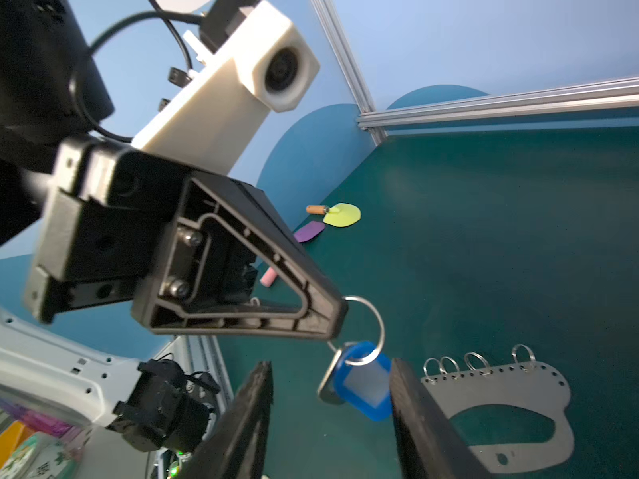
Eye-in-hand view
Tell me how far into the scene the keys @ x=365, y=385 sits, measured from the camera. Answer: about 4.0 in
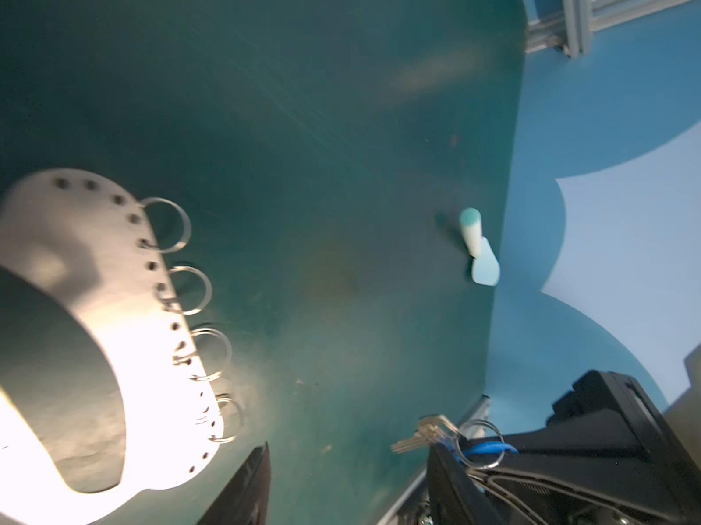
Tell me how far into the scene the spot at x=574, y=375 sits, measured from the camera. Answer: about 22.5 in
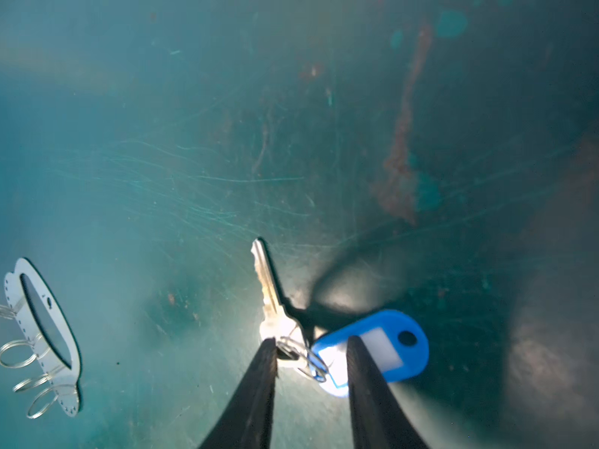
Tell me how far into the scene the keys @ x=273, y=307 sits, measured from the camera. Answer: about 4.5 in
